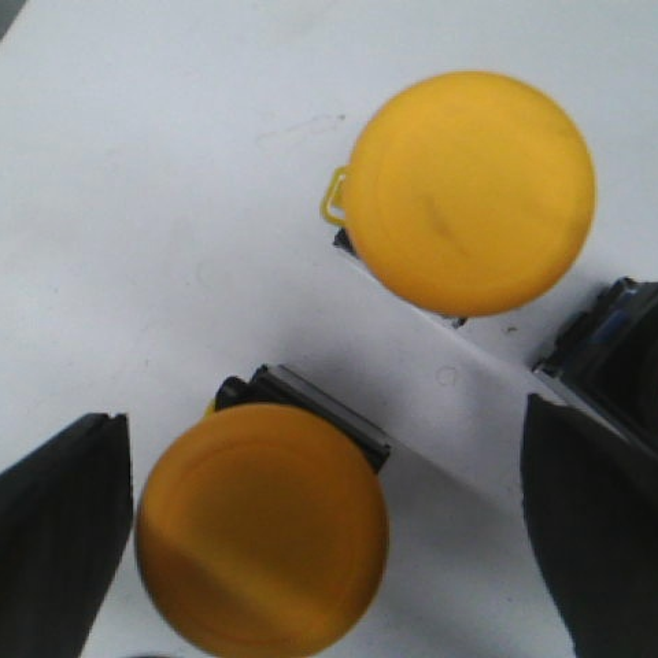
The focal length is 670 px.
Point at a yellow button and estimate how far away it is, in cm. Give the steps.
Location: (263, 514)
Edges: (137, 531), (387, 531)
Span in the image = 387 - 137 = 250 px
True span: about 3.8 cm
Distance from the camera = focal length * true span / span in the image = 670 * 3.8 / 250 = 10.2 cm
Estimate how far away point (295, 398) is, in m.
0.152
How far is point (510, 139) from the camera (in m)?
0.103
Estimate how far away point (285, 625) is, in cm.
10.0
